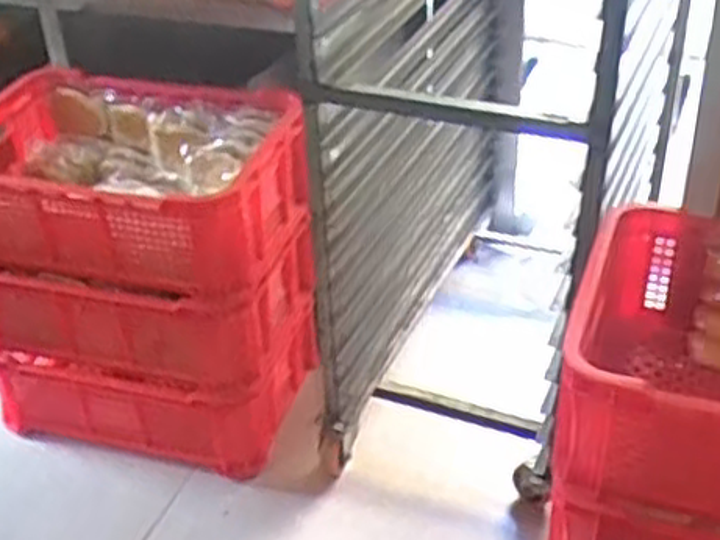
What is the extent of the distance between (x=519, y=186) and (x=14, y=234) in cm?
94.6

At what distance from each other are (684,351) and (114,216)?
0.76 m

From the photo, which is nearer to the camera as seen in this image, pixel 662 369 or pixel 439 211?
pixel 662 369

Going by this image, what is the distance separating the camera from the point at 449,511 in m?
1.47

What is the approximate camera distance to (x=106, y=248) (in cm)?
134.8

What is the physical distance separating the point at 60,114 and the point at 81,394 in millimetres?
443

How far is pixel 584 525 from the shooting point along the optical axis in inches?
42.97

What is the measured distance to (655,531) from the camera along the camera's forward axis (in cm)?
105.9

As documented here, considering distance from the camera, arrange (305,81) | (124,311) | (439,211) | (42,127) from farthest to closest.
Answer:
1. (439,211)
2. (42,127)
3. (124,311)
4. (305,81)

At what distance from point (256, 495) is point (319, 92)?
691mm

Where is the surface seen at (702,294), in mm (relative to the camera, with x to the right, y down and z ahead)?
(418, 30, 1200)

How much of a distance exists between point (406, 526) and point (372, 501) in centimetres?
6.8

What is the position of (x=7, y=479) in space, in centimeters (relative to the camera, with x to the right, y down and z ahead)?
(-54.3, 32.3, 150.1)

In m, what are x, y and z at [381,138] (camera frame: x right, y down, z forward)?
(0.033, -0.200, 1.481)

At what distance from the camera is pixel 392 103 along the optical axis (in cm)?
118.3

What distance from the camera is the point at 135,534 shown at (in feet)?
4.96

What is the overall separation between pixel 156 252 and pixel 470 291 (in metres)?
0.77

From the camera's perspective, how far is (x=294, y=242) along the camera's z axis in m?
1.51

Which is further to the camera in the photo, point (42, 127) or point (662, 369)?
point (42, 127)

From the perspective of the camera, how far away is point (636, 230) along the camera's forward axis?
1.25 meters

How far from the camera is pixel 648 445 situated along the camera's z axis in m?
1.01

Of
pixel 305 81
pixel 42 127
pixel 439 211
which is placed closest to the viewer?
pixel 305 81
